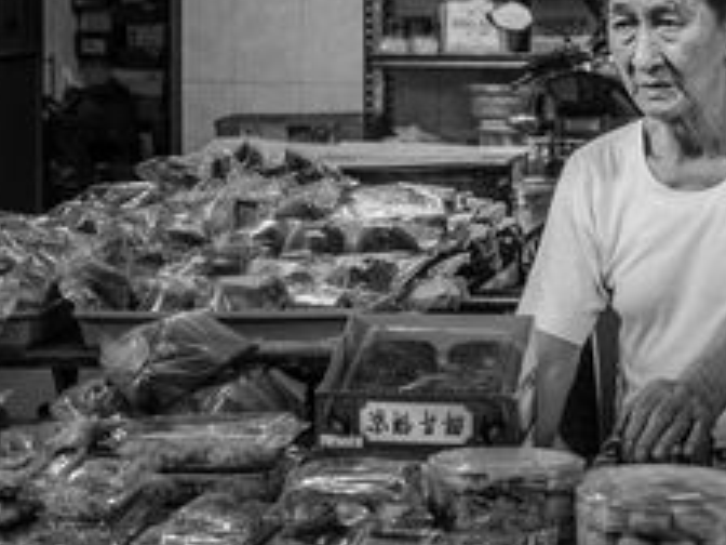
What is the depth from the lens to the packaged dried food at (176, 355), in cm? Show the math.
Edges: (117, 396), (235, 329)
Real size parallel to the image plane ≈ 19.9 cm
Apparent size = √((235 − 117)² + (396 − 329)²) = 136 px
Focal length ≈ 2000 px
Depth = focal length × real size ÷ apparent size = 2000 × 19.9 ÷ 136 = 292.6 cm
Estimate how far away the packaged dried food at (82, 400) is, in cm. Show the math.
Edges: (48, 408), (125, 404)
Real size parallel to the image plane ≈ 11.1 cm
Apparent size = √((125 − 48)² + (408 − 404)²) = 77 px
Depth = focal length × real size ÷ apparent size = 2000 × 11.1 ÷ 77 = 288.3 cm
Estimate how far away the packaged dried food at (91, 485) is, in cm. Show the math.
Edges: (38, 483), (155, 483)
Real size parallel to the image plane ≈ 13.5 cm
Apparent size = 155 − 38 = 117 px
Depth = focal length × real size ÷ apparent size = 2000 × 13.5 ÷ 117 = 230.8 cm
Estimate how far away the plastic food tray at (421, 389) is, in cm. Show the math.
Edges: (316, 389), (520, 395)
Real size parallel to the image plane ≈ 24.0 cm
Apparent size = √((520 − 316)² + (395 − 389)²) = 204 px
Depth = focal length × real size ÷ apparent size = 2000 × 24.0 ÷ 204 = 235.3 cm
